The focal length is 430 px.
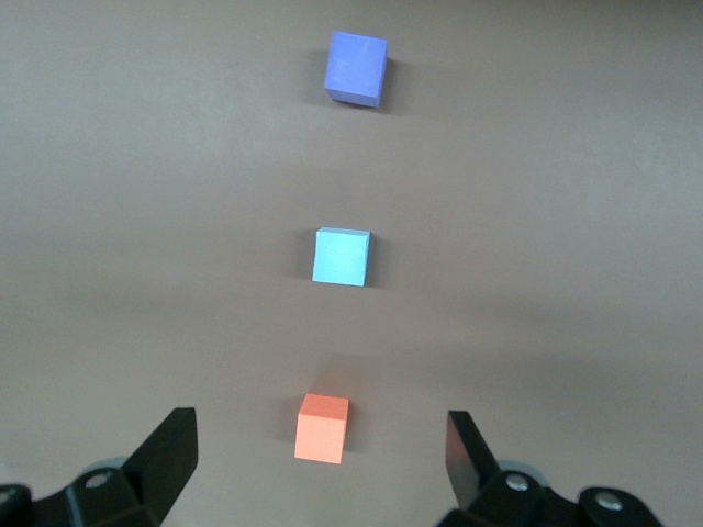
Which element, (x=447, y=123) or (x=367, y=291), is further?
(x=367, y=291)

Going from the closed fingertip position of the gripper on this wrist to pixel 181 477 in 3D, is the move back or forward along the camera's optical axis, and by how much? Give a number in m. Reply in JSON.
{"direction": "back", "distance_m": 0.029}

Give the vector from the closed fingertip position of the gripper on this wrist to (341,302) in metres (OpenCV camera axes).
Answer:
(-0.007, -0.010, 0.406)

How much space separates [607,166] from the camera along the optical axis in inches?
20.29

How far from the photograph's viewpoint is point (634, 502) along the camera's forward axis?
96mm

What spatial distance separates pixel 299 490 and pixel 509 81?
626mm

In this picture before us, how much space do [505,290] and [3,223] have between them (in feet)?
2.247

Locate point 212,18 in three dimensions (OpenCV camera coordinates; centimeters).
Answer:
(-17.3, -30.3, 51.5)

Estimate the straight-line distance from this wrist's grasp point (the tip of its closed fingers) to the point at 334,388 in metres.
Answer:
0.443

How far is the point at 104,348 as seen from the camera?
1.981ft

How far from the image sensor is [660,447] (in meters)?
0.575

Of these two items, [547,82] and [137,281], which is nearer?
[547,82]

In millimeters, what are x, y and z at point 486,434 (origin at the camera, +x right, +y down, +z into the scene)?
(183, 236, 589)

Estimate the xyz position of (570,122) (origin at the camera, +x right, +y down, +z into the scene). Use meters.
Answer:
(0.261, -0.173, 0.510)

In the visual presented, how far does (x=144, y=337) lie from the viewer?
597 mm

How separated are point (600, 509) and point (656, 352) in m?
0.575

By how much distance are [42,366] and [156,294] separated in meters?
0.214

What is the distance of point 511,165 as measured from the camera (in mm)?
523

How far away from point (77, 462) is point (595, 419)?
75.9cm

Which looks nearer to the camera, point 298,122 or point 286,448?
point 298,122

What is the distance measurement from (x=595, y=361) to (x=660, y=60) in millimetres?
375

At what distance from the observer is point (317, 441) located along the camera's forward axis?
54.5cm

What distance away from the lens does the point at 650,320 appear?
0.545m

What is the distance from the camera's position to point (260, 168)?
0.544 meters

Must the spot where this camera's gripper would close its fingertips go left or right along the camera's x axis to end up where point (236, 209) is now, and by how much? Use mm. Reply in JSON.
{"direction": "left", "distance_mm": 143}
